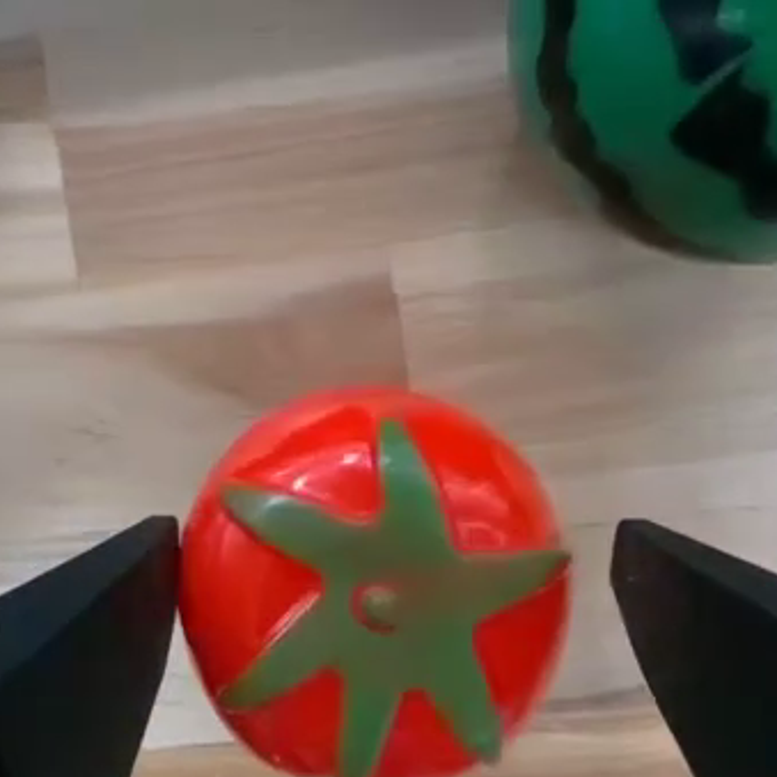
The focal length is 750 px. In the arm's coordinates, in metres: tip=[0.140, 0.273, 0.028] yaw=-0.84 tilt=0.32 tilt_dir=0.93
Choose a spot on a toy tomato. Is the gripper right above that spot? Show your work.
Toy tomato: pixel (374, 583)
Spot straight below the gripper: (400, 552)
Gap right in the image ≈ -0.003 m
Gap up in the image ≈ -0.001 m
Image right, in the arm's axes = (cos(yaw), sin(yaw)) = (cos(-0.84), sin(-0.84)) = (0.667, -0.745)
Image up, in the arm's axes = (-sin(yaw), cos(yaw)) = (0.745, 0.667)
Move = gap right × image right + gap up × image up = -0.003 × (0.667, -0.745) + (-0.001) × (0.745, 0.667) = (-0.003, 0.002) m
Goal = tip + move = (0.140, 0.273) + (-0.003, 0.002) = (0.137, 0.275) m
Length of the move = √((-0.003)² + 0.002²) = 0.004 m
Lined up (within 0.02 m)? 0.004 < 0.02, so yes
